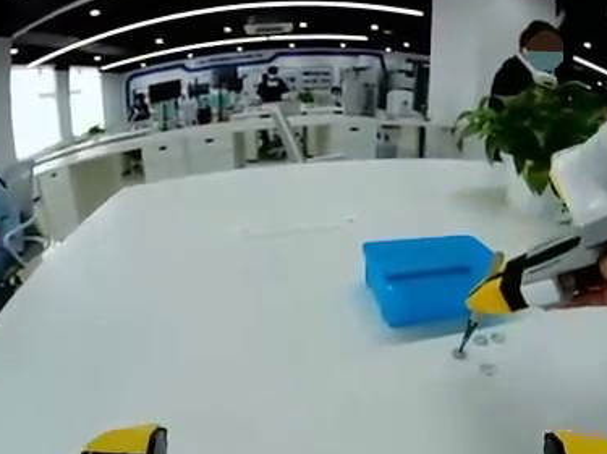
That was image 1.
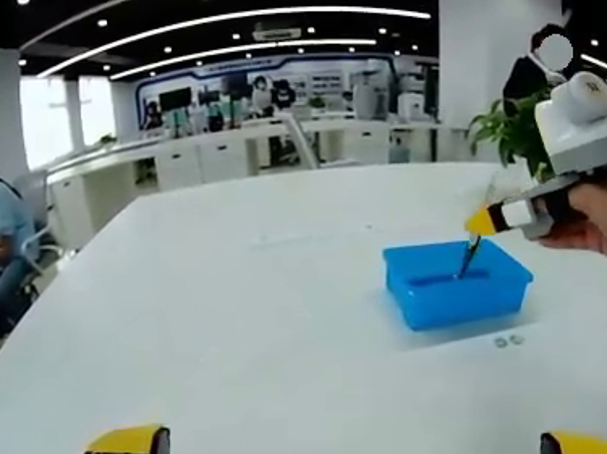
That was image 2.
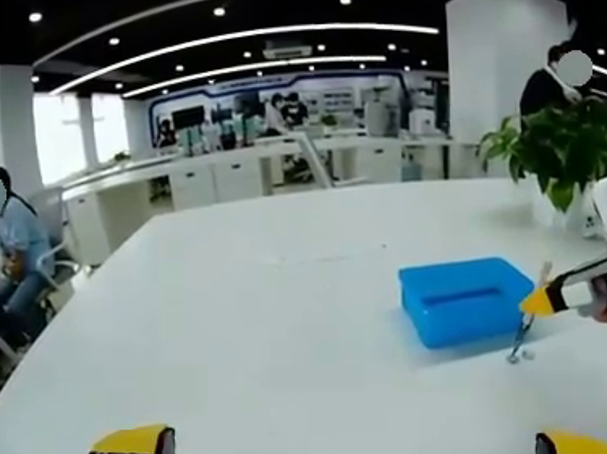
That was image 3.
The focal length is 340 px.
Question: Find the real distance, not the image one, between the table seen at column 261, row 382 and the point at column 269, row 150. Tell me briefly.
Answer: Approximately 103.5 inches.

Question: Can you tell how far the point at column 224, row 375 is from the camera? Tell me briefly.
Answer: 14.5 inches from the camera.

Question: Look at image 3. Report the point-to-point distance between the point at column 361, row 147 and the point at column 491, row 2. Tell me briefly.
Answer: Close to 77.6 inches.

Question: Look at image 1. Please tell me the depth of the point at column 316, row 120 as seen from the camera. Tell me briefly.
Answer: About 108.9 inches from the camera.

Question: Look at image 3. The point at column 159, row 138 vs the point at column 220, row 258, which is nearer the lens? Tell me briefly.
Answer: The point at column 220, row 258 is nearer.

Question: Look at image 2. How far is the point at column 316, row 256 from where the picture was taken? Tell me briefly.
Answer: Approximately 22.1 inches.

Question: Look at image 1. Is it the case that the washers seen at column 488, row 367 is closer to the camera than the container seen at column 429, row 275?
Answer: yes

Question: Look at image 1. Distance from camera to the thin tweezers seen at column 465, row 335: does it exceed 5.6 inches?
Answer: yes

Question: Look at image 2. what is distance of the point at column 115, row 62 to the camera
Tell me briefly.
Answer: I'd estimate 183.5 inches.

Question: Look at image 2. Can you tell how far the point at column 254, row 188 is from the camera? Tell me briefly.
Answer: I'd estimate 39.3 inches.

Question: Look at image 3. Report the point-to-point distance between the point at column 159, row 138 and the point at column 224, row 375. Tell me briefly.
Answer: I get 233.9 inches.

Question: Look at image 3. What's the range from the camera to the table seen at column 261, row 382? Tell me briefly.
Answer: About 13.8 inches from the camera.

